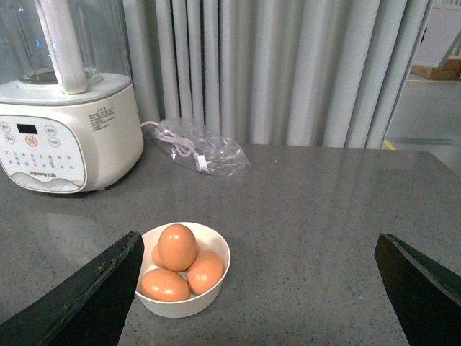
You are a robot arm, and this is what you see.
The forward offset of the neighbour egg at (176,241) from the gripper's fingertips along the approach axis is 156 mm.
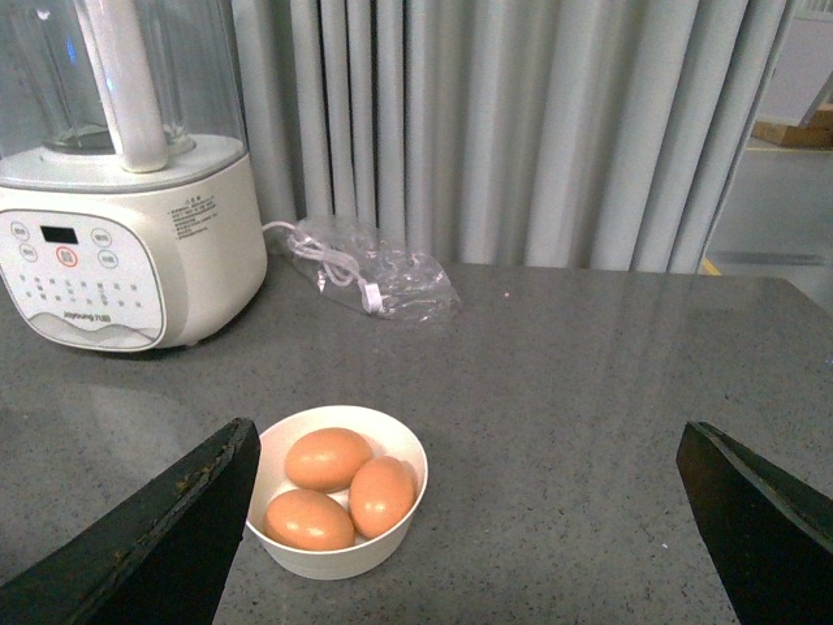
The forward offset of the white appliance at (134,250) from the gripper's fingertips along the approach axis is 317 mm.
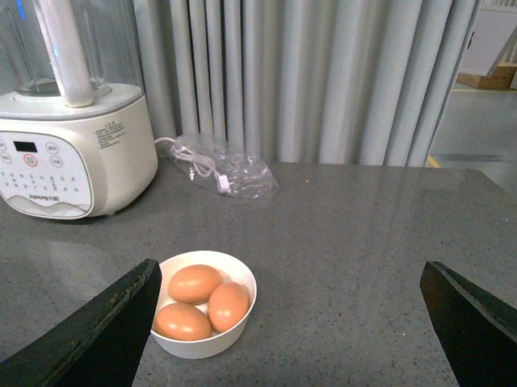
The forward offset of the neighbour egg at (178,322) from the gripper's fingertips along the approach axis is 123 mm.
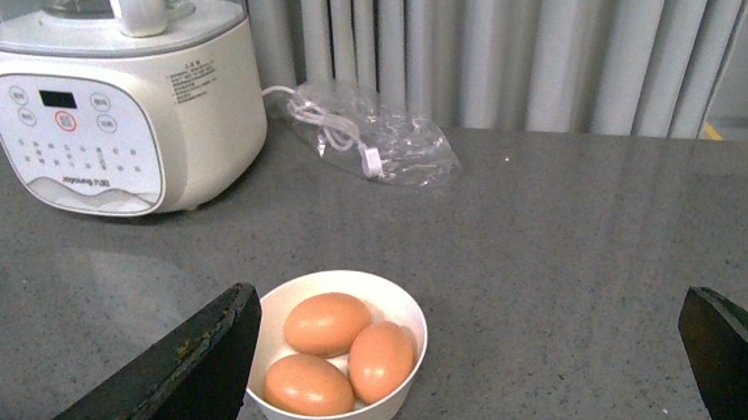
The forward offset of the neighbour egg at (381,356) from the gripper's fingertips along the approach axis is 145 mm.
